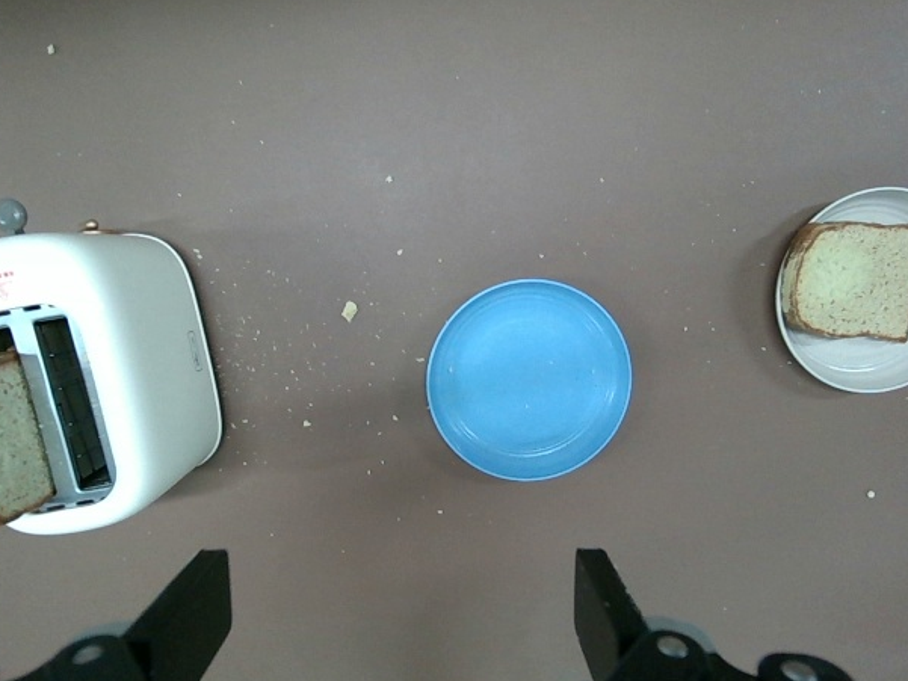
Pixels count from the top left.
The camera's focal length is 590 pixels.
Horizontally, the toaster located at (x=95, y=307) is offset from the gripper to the left.
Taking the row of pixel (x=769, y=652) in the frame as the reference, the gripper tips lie above it.
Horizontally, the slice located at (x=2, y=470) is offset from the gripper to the left.
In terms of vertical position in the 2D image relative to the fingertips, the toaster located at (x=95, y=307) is further up.
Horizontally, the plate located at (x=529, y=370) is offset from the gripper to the right.
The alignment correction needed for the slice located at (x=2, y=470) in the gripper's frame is 0.280 m left and 0.043 m down.
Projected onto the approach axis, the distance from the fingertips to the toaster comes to 0.252 m.
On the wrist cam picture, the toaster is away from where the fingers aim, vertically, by 0.063 m up.
